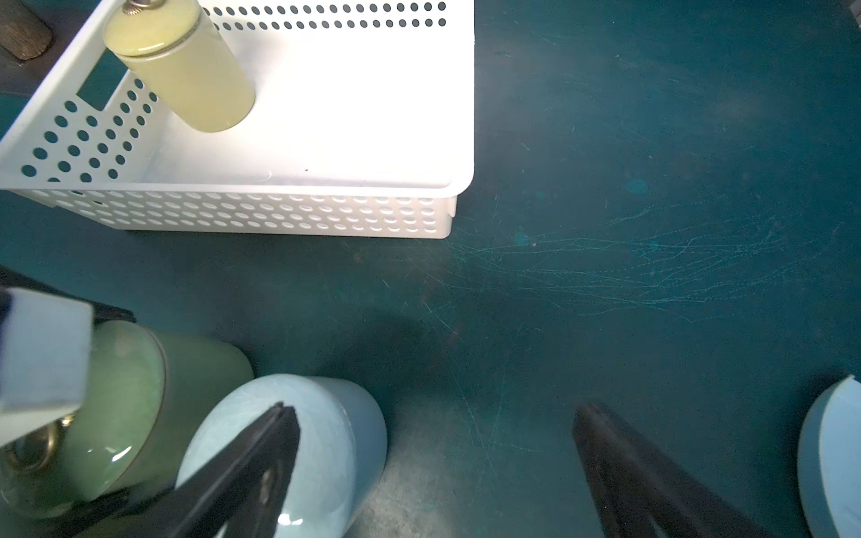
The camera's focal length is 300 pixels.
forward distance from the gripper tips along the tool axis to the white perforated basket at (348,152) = 0.26 meters
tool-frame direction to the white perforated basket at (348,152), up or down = up
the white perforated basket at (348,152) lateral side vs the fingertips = left
